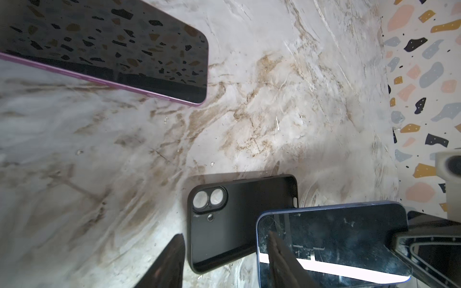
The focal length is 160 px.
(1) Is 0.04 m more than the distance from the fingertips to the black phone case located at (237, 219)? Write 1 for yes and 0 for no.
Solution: 0
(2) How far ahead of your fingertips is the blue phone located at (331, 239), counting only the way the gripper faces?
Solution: 36 mm
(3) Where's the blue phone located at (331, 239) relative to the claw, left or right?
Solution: right
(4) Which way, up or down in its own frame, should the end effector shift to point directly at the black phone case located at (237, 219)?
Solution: down
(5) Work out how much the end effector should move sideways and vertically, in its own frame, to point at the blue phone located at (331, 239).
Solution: 97 mm right; 46 mm down
